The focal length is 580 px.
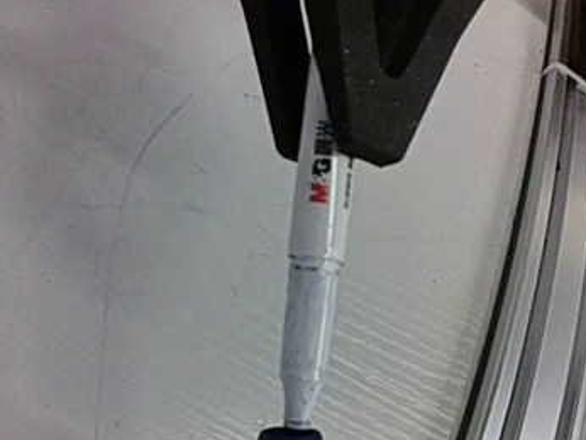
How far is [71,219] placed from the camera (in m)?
0.21

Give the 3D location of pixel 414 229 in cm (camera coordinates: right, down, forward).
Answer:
(5.5, 0.4, 25.9)

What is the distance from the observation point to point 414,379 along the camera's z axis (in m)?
0.23

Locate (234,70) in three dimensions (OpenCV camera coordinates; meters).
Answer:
(-0.027, -0.071, 0.266)

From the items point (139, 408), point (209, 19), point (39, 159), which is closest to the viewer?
point (139, 408)

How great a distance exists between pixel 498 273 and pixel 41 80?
228mm

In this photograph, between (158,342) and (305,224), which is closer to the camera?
(305,224)

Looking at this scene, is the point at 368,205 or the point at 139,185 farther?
the point at 368,205

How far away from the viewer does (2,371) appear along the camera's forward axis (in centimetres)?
17.5

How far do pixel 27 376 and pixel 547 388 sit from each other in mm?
213

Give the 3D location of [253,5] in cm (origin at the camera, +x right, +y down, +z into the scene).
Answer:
(-0.8, -4.1, 10.6)

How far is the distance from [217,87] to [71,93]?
0.07 m

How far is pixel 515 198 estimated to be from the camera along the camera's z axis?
29.3 centimetres

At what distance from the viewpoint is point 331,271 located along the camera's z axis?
96 mm

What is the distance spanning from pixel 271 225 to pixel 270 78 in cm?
13.2

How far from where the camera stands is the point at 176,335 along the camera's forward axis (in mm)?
202

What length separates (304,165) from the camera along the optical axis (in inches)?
3.95

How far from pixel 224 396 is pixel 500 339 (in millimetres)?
126

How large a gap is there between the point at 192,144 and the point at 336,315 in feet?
0.30

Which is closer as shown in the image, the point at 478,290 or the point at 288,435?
the point at 288,435

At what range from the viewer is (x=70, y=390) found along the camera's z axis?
0.592 feet

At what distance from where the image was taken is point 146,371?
192 mm

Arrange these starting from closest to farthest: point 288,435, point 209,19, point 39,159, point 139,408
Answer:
point 288,435, point 139,408, point 39,159, point 209,19
